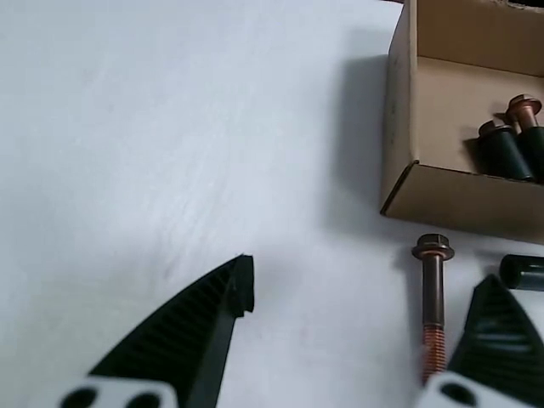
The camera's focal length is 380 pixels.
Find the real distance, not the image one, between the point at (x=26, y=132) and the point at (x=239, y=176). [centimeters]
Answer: The distance is about 13 cm.
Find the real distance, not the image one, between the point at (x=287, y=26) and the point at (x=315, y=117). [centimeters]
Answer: The distance is about 10 cm.
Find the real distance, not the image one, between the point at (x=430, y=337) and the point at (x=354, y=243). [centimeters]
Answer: The distance is about 6 cm.
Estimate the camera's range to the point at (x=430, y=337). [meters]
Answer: Approximately 0.18 m.
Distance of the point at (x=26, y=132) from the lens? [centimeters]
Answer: 24 cm, roughly.
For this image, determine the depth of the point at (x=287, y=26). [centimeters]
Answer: 31 cm.
